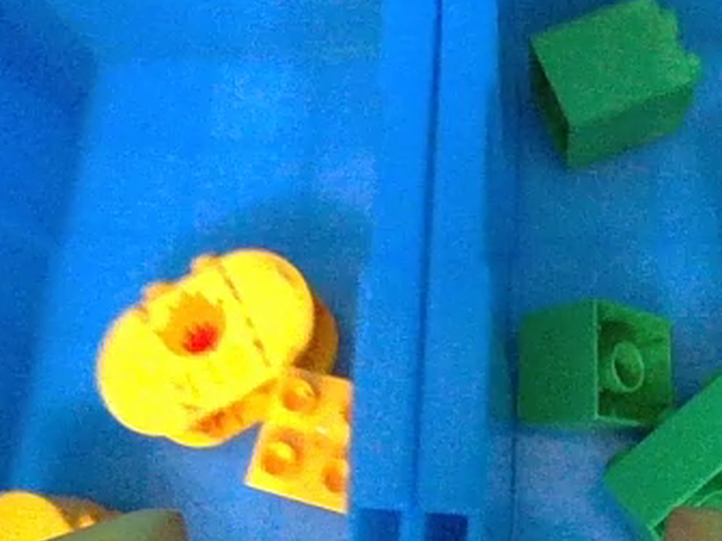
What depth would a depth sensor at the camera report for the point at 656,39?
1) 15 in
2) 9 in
2

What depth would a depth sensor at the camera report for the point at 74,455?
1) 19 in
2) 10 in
2

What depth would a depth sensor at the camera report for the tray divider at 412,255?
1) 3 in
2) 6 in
2

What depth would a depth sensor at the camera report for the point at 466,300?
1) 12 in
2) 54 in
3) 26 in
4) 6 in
4

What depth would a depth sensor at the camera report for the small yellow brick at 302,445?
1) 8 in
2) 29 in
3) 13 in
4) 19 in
1

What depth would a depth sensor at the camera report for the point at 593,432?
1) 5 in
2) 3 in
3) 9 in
3

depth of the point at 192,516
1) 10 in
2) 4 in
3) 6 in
1

